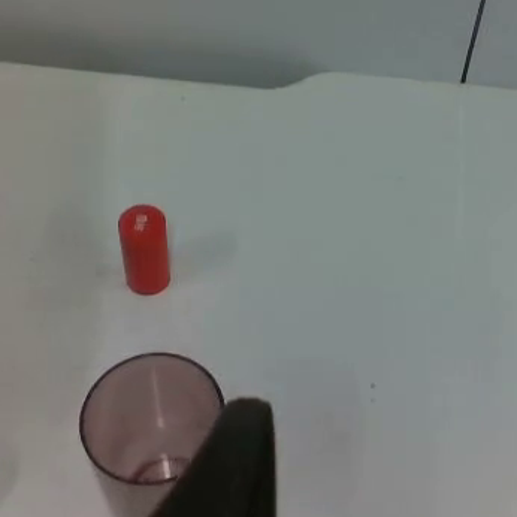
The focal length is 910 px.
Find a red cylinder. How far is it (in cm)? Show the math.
Pixel: (142, 229)
Edges: (123, 251), (166, 248)
Size in the image = sqrt((166 - 123)**2 + (251 - 248)**2) = 43 px
Physical size ~ 2.6 cm
Depth = focal length * physical size / size in the image = 910 * 2.6 / 43 = 55.0 cm
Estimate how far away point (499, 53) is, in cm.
72.5
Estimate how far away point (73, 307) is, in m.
0.59
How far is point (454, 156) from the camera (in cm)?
70.0
